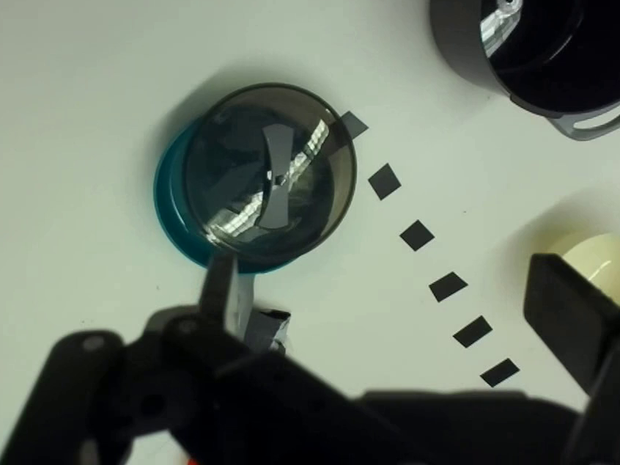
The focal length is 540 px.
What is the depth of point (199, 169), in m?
0.328
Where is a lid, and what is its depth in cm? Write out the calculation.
Position in the image: (272, 176)
Edges: (194, 134), (346, 210)
Size in the image = sqrt((346 - 194)^2 + (210 - 134)^2) = 170 px
Physical size ≈ 11.0 cm
Distance = focal length * physical size / size in the image = 540 * 11.0 / 170 = 34.9 cm
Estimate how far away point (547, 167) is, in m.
0.384
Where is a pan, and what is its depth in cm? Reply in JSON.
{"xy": [171, 208], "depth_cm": 35.6}
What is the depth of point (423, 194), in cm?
38.1
